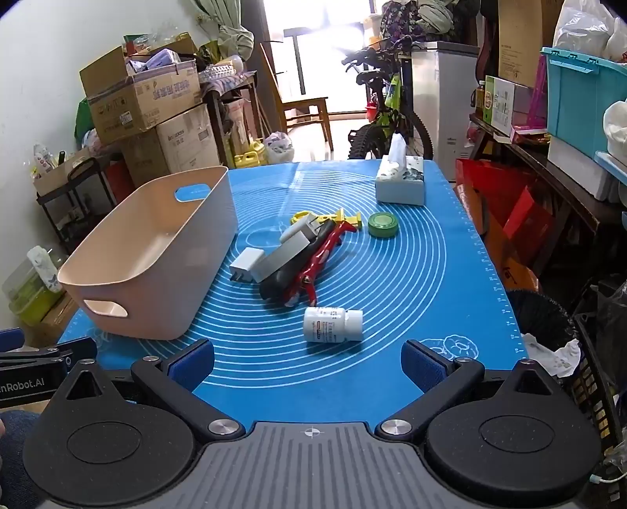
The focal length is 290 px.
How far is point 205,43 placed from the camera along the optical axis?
1.475 meters

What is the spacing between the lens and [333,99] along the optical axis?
287.3cm

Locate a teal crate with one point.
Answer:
(584, 98)

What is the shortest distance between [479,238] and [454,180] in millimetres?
1307

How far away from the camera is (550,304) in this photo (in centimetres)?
50.2

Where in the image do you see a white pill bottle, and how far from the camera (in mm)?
(332,324), 294 mm

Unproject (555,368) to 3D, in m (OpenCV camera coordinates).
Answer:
(0.462, 0.176, 0.393)

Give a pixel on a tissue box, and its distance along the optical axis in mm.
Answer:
(400, 180), 488 mm

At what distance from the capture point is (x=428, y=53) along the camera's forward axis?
1179 millimetres

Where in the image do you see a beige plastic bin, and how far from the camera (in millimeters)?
(129, 305), 279 millimeters

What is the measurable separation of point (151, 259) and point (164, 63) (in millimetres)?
974

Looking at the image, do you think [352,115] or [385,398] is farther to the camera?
[352,115]

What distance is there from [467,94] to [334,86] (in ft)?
6.817

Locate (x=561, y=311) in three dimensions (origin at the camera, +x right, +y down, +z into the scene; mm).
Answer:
(557, 79, 475)

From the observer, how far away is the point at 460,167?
1.081 meters

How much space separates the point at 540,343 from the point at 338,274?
0.542 meters

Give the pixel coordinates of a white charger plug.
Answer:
[246, 266]

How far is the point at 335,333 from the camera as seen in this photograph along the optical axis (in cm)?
29.4

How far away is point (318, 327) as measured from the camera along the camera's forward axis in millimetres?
295

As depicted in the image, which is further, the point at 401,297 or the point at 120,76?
the point at 120,76

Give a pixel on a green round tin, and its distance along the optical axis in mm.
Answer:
[383, 224], 442 mm

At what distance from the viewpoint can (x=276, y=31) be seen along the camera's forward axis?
2017mm

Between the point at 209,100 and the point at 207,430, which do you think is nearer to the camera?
the point at 207,430
